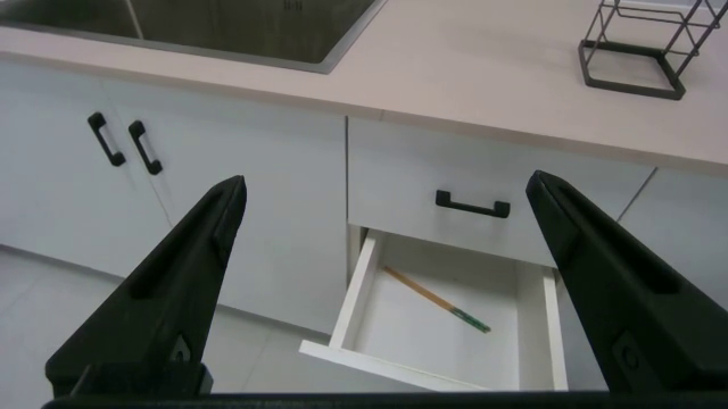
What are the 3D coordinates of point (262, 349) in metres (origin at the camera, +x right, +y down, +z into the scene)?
(-0.279, 0.368, 0.981)

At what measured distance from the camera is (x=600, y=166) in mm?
448

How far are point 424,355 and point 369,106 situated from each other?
0.452 meters

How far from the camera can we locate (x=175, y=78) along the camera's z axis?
49.8cm

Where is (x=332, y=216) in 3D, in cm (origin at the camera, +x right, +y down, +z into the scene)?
(-5.6, 0.7, 62.5)

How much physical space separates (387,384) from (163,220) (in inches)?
22.80

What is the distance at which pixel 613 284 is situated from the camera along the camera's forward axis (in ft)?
0.288

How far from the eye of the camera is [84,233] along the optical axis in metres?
0.885

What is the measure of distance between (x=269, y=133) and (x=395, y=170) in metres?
0.194

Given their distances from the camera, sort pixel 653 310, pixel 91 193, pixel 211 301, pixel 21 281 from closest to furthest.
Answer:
pixel 653 310 < pixel 211 301 < pixel 91 193 < pixel 21 281

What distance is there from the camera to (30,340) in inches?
37.94

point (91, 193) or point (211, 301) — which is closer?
point (211, 301)

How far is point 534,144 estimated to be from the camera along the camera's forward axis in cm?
43.2

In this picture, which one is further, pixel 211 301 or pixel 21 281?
pixel 21 281

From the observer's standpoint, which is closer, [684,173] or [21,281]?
[684,173]

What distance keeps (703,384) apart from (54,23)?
1097mm

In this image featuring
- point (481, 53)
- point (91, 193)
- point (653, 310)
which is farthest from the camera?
point (91, 193)

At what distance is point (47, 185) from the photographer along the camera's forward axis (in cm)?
78.4

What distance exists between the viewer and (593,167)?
1.482 feet

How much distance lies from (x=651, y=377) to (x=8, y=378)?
1.309 meters

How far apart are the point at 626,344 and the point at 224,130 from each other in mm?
568

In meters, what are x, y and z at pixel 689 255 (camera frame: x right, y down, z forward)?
(0.443, 0.058, 0.500)

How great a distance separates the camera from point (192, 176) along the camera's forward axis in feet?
2.120
